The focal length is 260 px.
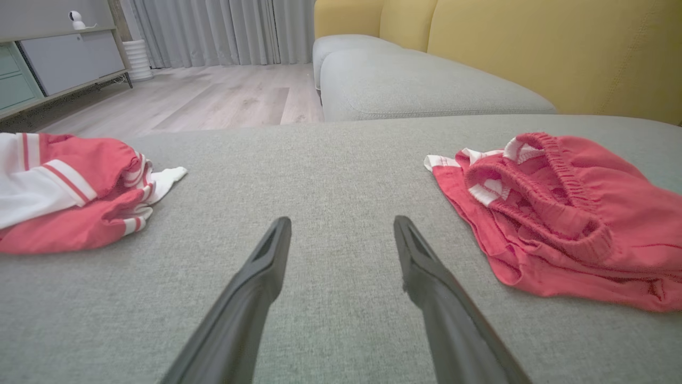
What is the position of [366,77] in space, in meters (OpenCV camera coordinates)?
(0.073, -0.381, 0.777)

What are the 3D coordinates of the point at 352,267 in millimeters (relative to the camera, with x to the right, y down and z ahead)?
(7, 42, 174)

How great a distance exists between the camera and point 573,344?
137 millimetres

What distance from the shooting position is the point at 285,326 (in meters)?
0.15

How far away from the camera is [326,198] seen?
23.0 centimetres

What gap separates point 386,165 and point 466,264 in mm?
131

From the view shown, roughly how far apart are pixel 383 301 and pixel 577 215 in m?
0.13

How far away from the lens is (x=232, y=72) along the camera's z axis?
2.82 meters

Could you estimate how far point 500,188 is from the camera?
0.20 metres

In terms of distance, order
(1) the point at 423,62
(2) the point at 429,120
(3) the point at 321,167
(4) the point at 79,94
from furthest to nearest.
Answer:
1. (4) the point at 79,94
2. (1) the point at 423,62
3. (2) the point at 429,120
4. (3) the point at 321,167

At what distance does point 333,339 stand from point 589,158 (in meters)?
0.23

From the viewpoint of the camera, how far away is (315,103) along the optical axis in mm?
1828

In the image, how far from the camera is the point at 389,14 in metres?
2.12

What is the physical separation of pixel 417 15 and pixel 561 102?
125.1 centimetres

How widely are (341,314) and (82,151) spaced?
10.80 inches

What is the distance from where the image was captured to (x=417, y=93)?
0.63 metres

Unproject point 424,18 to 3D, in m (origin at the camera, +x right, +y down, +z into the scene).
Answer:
(0.476, -1.068, 1.467)

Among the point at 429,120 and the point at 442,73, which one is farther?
the point at 442,73

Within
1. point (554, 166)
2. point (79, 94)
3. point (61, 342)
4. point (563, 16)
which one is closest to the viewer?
point (61, 342)

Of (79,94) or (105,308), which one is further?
(79,94)

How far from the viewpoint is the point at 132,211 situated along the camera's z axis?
0.21 metres

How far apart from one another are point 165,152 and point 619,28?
924mm

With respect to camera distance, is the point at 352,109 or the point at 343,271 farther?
the point at 352,109
